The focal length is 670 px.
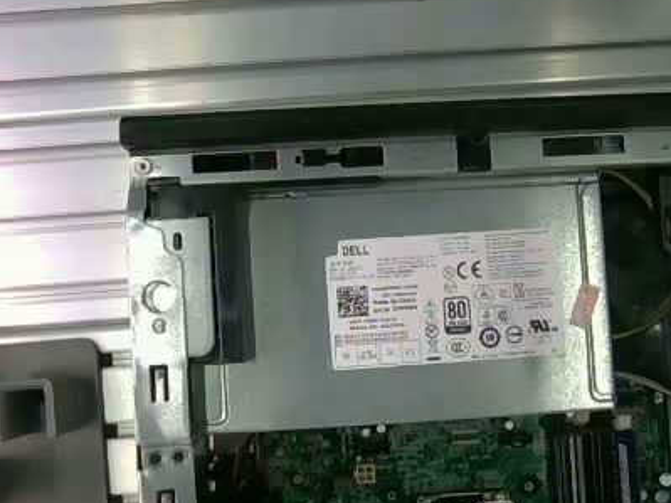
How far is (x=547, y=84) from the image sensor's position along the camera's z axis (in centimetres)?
39.4

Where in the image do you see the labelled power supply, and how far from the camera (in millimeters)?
(454, 307), 220 millimeters

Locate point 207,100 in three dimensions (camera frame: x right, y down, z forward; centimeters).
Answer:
(-7.3, -8.6, 38.8)

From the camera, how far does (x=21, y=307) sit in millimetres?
372

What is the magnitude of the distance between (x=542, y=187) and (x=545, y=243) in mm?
19

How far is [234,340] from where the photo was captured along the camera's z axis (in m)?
0.210

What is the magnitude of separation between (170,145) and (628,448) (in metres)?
0.267

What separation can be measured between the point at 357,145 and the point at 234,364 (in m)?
0.080

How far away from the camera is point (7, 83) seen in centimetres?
38.8

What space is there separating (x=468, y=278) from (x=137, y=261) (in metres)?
0.106

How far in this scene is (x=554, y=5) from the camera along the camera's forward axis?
39.9 centimetres

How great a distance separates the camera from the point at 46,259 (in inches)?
14.77

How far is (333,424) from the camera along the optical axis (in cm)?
21.5

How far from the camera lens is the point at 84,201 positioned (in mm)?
380

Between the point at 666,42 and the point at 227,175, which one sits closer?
the point at 227,175

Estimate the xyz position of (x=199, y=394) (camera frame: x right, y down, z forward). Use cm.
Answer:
(-4.3, 4.5, 20.9)

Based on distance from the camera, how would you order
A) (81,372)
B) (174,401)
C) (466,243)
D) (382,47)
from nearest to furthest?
1. (174,401)
2. (466,243)
3. (81,372)
4. (382,47)

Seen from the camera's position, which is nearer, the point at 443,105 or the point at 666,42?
the point at 443,105
